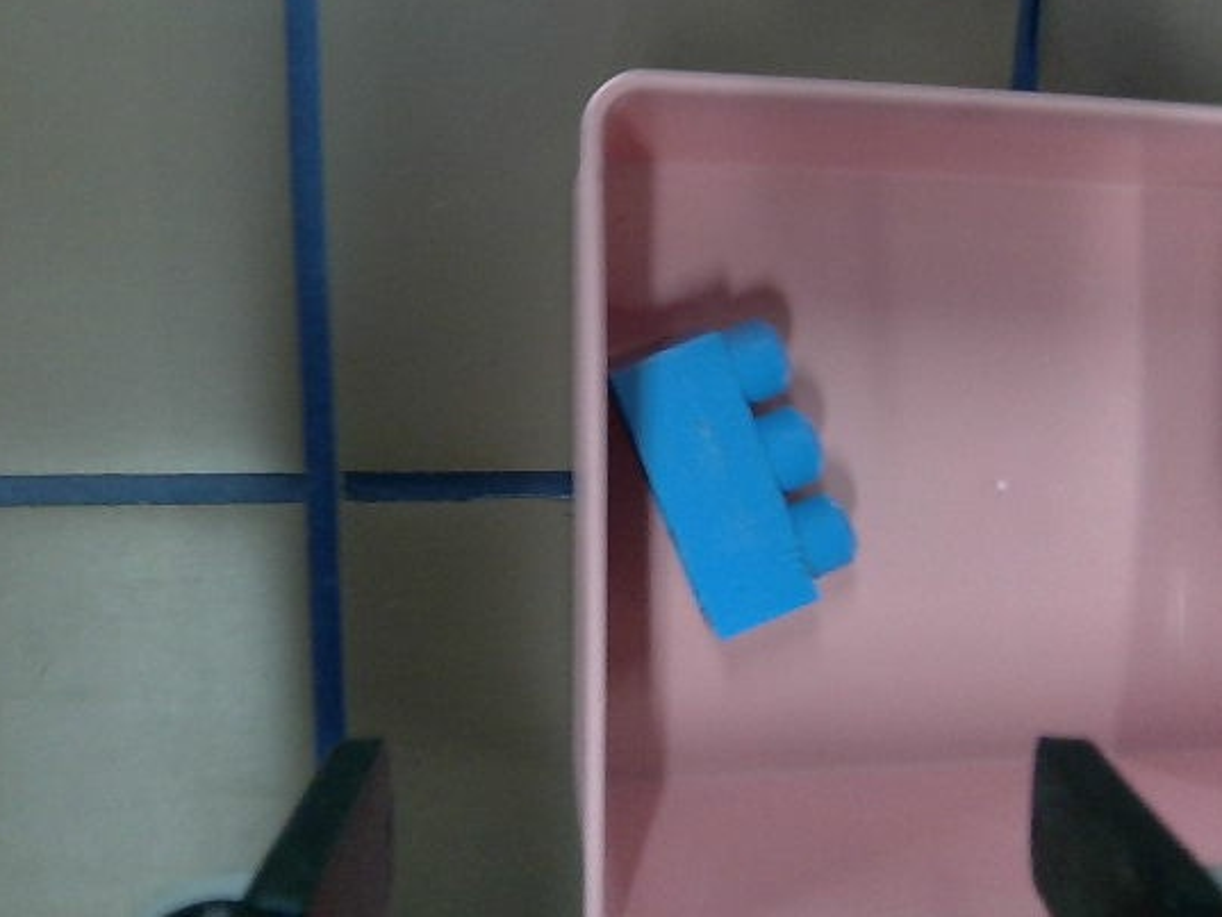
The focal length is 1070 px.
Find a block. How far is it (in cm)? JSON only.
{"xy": [724, 463], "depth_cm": 33.2}
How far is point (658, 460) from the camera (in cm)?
32.9
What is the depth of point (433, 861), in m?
0.387
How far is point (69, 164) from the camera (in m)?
0.321
